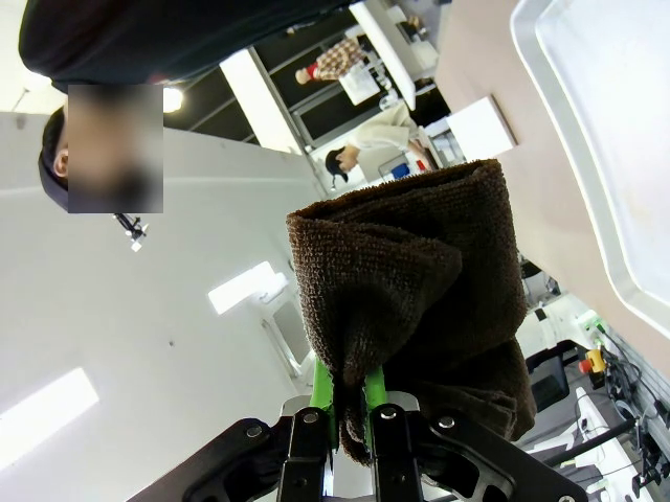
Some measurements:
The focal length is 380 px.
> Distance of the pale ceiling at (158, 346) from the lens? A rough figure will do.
2.0 m
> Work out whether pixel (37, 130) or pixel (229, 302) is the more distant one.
pixel (229, 302)
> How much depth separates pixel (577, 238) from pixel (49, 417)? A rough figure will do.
0.7 m
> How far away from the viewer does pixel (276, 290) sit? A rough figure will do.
3.4 m
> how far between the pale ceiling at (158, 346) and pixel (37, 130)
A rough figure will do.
1.5 m
